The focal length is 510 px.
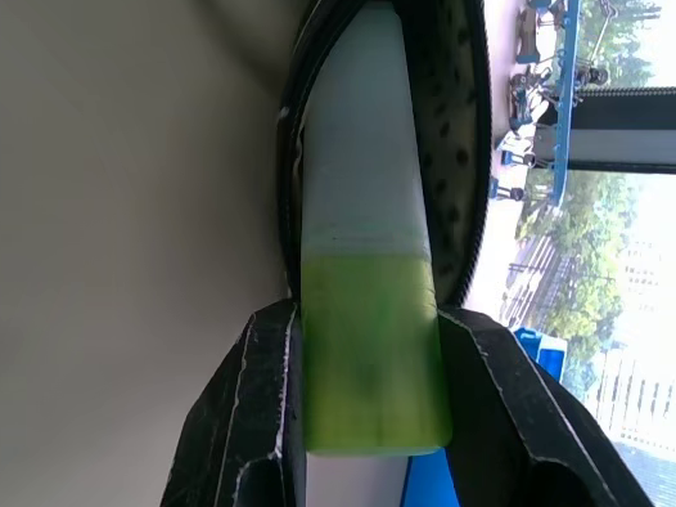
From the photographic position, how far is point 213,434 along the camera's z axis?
6.1 cm

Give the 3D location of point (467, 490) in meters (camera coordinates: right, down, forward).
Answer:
(0.020, 0.037, 0.079)

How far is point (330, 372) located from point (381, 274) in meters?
0.020

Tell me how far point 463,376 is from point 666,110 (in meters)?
0.894

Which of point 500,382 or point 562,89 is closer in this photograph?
point 500,382

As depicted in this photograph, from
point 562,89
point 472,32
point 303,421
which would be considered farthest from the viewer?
point 562,89

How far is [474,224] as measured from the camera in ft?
0.531

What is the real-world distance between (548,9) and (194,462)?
1.769 feet

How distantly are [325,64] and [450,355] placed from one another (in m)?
0.072

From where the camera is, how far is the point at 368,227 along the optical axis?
0.100m

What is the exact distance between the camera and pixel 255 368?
0.074 m

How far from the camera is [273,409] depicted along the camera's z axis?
6.4cm

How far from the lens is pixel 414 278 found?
3.71 inches

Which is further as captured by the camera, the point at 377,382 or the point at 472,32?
the point at 472,32

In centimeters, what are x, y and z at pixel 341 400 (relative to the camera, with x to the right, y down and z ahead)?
(0.1, 2.5, 8.4)

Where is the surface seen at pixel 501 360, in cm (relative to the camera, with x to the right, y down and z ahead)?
(2.4, 1.6, 7.4)

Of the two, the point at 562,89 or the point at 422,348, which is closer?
the point at 422,348

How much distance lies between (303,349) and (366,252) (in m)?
0.022

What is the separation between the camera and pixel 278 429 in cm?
6.1

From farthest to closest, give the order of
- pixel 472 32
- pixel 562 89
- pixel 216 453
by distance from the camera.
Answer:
pixel 562 89
pixel 472 32
pixel 216 453

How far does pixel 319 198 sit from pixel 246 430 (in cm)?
5.7

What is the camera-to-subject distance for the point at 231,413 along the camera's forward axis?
6.4 cm

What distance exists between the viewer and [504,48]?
45.6 centimetres
